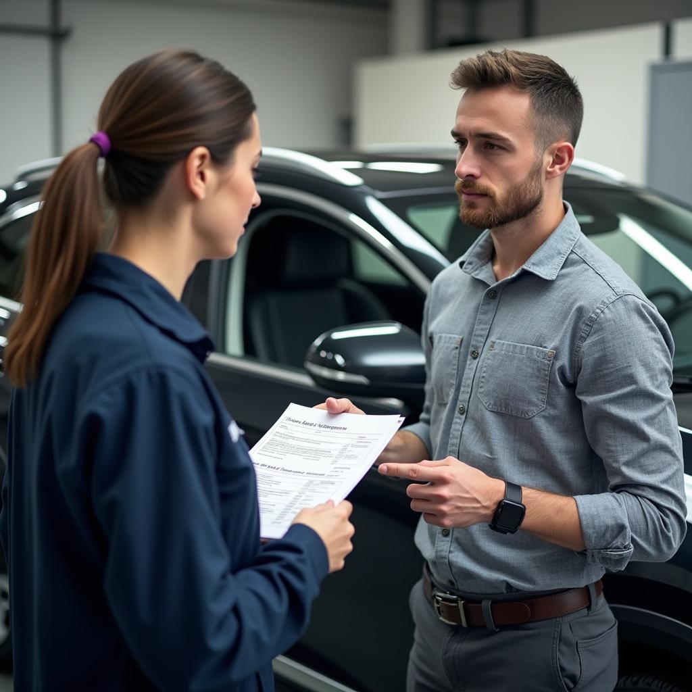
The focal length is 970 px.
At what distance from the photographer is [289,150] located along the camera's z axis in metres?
2.64

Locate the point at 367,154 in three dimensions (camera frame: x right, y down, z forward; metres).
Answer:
(0.06, -0.56, 2.84)

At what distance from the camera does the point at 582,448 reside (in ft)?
4.97

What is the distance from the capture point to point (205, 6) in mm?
9953

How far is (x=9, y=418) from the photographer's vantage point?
1.22m

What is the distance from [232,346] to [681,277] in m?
1.21

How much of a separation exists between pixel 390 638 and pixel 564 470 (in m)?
0.75

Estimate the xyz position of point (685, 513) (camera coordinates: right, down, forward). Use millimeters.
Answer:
(516, 255, 1470)

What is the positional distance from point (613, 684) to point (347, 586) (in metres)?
0.67

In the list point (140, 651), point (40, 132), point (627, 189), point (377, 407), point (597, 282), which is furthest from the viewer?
point (40, 132)

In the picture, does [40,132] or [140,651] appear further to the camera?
[40,132]

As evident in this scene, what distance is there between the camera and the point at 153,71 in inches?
43.1

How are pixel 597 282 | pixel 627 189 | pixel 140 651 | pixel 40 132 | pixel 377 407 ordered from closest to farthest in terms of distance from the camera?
pixel 140 651 → pixel 597 282 → pixel 377 407 → pixel 627 189 → pixel 40 132

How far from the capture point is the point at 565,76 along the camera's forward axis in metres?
1.63

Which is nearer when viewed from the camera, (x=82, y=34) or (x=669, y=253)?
(x=669, y=253)

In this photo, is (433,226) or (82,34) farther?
(82,34)

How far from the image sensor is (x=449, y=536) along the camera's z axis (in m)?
1.65

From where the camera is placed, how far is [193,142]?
3.54ft

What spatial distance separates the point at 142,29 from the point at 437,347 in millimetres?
8838

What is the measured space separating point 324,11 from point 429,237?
357 inches

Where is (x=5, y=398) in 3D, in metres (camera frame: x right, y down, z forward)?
(-0.97, 0.15, 2.74)

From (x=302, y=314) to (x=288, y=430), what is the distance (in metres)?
1.52

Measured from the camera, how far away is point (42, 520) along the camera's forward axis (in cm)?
107
